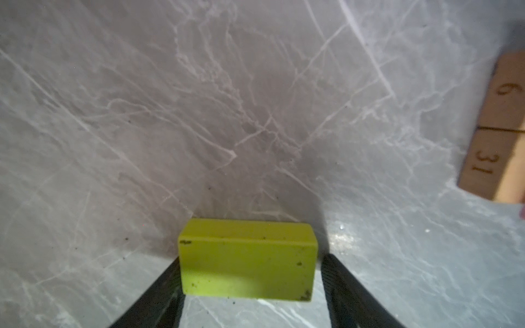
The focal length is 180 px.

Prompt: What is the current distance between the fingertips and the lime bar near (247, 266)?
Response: My estimate: 16mm.

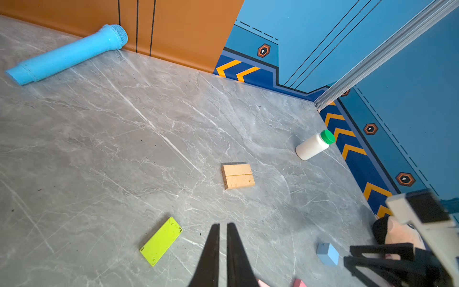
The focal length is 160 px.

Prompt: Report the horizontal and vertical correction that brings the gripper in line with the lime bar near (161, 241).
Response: Approximately 94mm to the left and 155mm down.

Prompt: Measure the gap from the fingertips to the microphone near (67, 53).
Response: The microphone near (67, 53) is 429mm away.

